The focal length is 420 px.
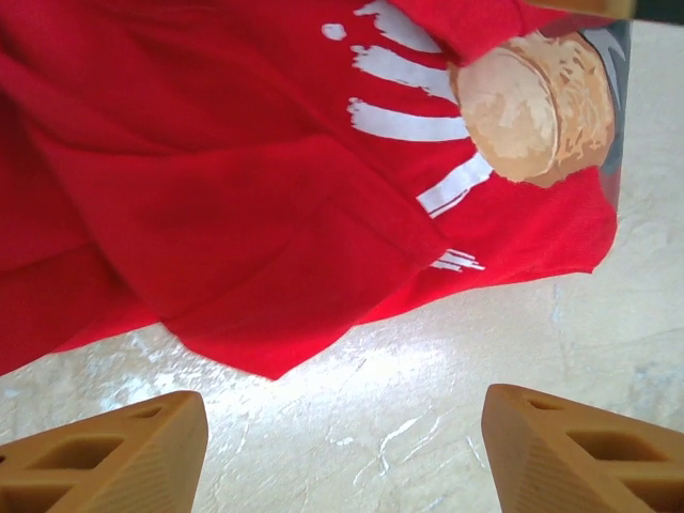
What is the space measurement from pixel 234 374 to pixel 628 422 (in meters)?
0.128

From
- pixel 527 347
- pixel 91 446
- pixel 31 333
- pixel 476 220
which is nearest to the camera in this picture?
pixel 91 446

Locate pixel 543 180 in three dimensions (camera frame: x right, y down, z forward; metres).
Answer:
(0.075, -0.027, 0.151)

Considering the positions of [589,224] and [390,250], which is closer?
[390,250]

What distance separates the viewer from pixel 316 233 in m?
0.112

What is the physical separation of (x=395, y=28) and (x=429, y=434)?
0.561 ft

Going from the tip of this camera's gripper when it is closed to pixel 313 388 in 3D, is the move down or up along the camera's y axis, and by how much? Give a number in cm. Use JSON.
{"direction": "down", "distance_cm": 2.2}

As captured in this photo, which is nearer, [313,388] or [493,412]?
[493,412]

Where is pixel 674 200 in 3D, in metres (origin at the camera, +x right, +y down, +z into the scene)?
(0.189, -0.030, 0.231)

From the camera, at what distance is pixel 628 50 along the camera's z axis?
162 millimetres

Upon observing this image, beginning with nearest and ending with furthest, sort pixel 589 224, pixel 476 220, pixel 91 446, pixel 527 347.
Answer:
pixel 91 446 < pixel 476 220 < pixel 589 224 < pixel 527 347

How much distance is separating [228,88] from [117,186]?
4.0 cm

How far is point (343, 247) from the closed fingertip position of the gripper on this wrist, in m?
0.042

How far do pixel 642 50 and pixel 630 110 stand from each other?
0.030 meters

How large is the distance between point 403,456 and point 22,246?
0.170m

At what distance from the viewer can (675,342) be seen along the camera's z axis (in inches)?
9.72

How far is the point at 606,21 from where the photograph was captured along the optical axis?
154 mm

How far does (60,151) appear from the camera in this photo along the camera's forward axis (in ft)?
0.320

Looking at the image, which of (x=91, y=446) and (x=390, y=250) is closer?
(x=91, y=446)

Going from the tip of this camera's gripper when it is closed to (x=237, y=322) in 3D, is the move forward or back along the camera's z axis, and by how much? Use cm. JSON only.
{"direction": "forward", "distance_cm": 2.7}

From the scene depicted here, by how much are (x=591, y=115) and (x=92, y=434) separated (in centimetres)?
18.0

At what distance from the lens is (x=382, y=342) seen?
7.11 inches

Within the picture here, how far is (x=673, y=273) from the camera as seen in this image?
239mm

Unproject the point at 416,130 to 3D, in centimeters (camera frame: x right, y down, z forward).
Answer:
(2.6, -4.0, 13.7)

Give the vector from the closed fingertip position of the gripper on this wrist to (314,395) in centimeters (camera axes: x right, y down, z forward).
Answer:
(-1.0, 2.5, 8.0)

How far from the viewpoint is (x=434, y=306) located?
187 mm

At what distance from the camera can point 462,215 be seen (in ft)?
0.483
